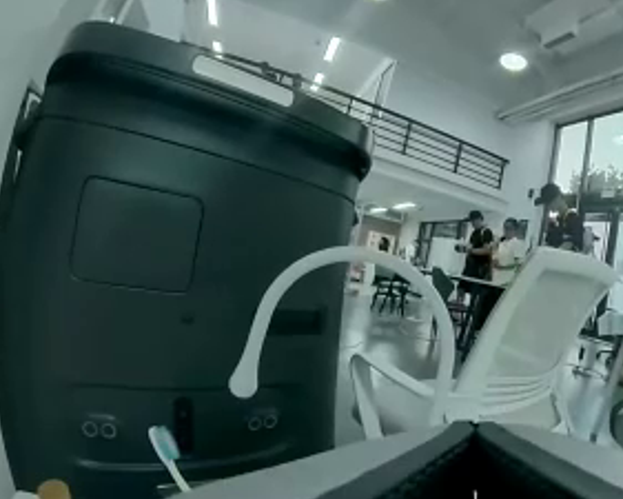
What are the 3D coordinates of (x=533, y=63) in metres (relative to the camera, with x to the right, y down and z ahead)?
(3.493, -3.403, 4.478)

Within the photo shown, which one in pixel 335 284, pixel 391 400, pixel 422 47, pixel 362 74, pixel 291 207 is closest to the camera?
pixel 291 207

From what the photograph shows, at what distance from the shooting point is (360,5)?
470.7cm

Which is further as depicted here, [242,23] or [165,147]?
[242,23]

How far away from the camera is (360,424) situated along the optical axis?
0.818 metres

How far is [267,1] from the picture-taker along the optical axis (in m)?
5.016

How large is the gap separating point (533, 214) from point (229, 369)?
636.6cm

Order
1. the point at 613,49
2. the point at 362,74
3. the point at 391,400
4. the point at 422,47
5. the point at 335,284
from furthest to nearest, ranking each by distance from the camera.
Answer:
the point at 362,74
the point at 422,47
the point at 613,49
the point at 391,400
the point at 335,284

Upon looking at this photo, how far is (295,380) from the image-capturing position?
1.816ft

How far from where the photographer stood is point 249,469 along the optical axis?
51.0cm

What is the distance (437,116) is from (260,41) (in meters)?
3.404

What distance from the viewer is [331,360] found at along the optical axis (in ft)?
1.985

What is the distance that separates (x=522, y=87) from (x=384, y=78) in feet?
8.708

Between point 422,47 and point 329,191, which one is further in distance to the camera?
point 422,47

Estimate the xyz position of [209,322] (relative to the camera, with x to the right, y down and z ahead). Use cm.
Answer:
(-14.3, 9.8, 49.0)

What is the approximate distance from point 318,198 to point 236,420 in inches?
14.21

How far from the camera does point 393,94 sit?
223.48 inches

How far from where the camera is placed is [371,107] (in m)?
5.757

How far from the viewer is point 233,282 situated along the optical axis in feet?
1.646

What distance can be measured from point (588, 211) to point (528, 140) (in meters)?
2.019

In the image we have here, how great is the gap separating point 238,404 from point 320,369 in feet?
0.489

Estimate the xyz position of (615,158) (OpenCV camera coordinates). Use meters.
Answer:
(4.817, -1.667, 3.853)

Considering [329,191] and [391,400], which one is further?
[391,400]
